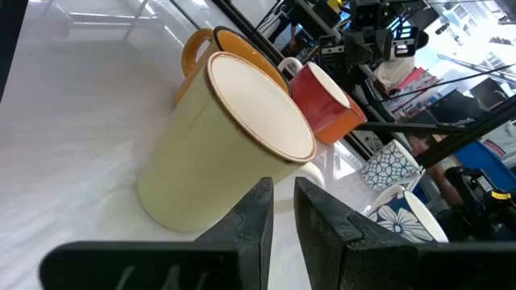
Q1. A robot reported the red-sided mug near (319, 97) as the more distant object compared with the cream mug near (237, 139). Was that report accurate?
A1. Yes

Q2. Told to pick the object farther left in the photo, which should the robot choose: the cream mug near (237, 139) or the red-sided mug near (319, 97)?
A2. The cream mug

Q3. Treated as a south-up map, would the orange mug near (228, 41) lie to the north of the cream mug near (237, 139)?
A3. No

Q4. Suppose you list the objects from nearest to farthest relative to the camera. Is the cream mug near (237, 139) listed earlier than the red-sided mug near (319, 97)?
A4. Yes

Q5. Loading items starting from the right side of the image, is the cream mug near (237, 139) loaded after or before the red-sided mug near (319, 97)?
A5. After

